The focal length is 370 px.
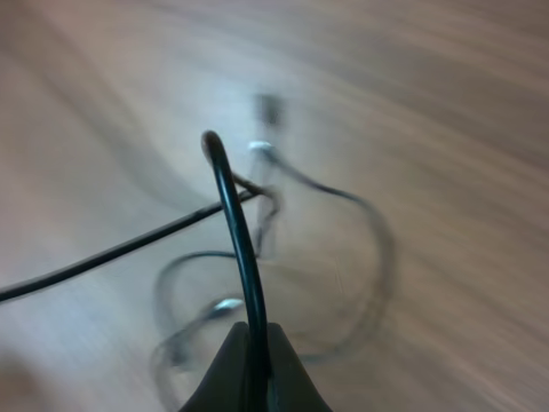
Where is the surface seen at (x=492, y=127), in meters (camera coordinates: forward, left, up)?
(0.289, -0.166, 0.060)

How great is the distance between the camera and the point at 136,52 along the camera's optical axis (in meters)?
0.434

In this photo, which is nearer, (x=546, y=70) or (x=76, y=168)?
(x=546, y=70)

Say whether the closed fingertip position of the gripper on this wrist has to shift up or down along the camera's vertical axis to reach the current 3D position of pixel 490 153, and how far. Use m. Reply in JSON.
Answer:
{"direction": "up", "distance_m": 0.074}

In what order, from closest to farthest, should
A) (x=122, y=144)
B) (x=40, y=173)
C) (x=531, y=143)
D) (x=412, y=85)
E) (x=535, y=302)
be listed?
1. (x=535, y=302)
2. (x=531, y=143)
3. (x=412, y=85)
4. (x=122, y=144)
5. (x=40, y=173)

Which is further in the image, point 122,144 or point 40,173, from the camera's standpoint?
point 40,173

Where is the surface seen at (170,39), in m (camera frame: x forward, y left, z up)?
(0.421, 0.120, 0.192)

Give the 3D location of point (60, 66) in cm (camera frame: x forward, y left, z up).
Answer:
(47.4, 28.4, 18.4)

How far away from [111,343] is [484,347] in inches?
12.44

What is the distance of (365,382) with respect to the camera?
0.274 m

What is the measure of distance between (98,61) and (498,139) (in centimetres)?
44.2

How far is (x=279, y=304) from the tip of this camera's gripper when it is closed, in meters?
0.218

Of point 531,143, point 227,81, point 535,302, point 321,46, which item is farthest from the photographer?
point 227,81

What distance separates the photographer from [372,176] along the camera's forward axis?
0.309 m

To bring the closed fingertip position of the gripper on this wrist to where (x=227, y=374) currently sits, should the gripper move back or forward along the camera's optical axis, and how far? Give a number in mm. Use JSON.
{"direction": "back", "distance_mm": 29}

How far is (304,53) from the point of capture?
358 millimetres

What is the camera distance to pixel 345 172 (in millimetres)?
316

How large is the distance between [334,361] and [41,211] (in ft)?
1.199

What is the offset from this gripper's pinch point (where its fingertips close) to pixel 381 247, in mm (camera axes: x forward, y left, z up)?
(198, -87, 2)

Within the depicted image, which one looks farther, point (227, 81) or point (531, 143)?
point (227, 81)

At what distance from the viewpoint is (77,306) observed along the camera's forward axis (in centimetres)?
37.3

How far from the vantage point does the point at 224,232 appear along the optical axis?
13.35 inches

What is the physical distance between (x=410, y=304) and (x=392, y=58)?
208 millimetres

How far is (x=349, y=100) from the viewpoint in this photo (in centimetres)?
33.2

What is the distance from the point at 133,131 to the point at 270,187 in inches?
7.12

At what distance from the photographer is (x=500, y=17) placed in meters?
0.307

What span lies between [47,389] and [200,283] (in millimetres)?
200
